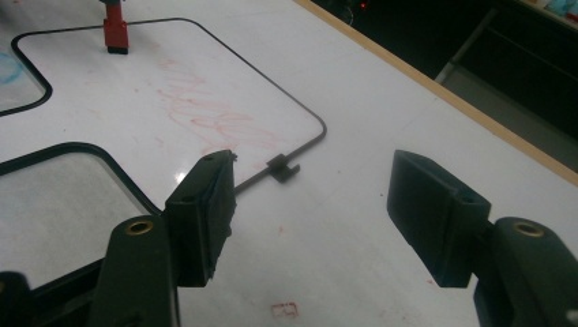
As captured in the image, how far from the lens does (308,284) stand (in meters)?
0.162

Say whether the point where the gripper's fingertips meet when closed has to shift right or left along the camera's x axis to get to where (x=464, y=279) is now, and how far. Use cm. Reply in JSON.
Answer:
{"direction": "right", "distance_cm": 3.7}

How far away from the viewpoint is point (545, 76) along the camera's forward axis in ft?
4.167

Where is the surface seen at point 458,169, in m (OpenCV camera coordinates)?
(0.164, 0.006, 0.285)

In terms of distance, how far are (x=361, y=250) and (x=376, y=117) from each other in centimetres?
15.9

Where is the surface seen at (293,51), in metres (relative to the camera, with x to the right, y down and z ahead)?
(0.006, -0.131, 0.346)

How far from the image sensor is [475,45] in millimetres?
1382

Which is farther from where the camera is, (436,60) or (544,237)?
(436,60)

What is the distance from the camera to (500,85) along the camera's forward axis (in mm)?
1383

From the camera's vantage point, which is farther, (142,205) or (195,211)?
(142,205)

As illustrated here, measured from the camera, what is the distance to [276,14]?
1.330 ft

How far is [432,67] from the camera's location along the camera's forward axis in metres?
1.546

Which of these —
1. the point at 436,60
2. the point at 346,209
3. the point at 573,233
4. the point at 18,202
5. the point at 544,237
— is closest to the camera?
the point at 544,237

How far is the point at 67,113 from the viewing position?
0.605ft

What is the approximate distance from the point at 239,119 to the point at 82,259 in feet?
0.446

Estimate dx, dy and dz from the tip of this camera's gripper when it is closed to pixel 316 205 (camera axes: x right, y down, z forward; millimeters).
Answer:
(10, 22, 88)

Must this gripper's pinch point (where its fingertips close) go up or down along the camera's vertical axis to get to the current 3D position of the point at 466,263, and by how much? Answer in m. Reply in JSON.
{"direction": "down", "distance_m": 0.019}

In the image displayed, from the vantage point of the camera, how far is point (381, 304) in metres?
0.167

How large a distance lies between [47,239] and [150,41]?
0.637ft

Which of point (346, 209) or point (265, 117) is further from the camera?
point (265, 117)

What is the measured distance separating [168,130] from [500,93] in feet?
5.403

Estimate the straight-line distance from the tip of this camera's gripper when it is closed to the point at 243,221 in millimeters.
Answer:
77

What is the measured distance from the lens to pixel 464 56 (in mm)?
1429

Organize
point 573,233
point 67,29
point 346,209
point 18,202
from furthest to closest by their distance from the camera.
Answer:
point 573,233, point 67,29, point 346,209, point 18,202

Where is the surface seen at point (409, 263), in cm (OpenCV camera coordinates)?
(7.9, 6.5, 19.2)

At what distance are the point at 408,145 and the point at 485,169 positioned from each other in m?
0.090

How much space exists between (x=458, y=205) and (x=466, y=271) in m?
0.019
